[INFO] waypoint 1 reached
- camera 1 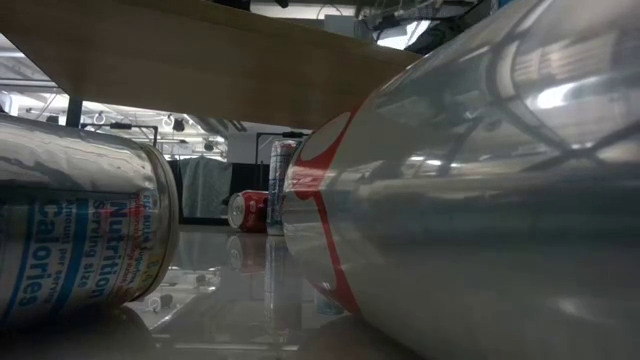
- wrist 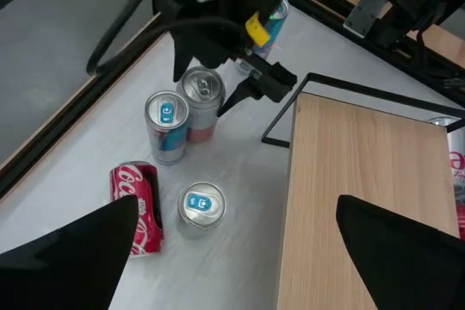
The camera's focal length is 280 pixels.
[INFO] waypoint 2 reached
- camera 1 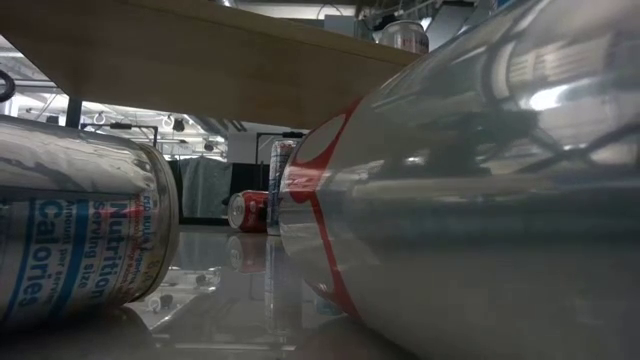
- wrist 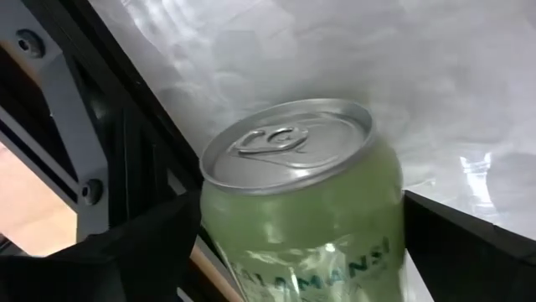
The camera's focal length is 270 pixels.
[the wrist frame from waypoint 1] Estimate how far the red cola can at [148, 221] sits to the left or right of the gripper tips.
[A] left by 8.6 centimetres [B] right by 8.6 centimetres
[A]
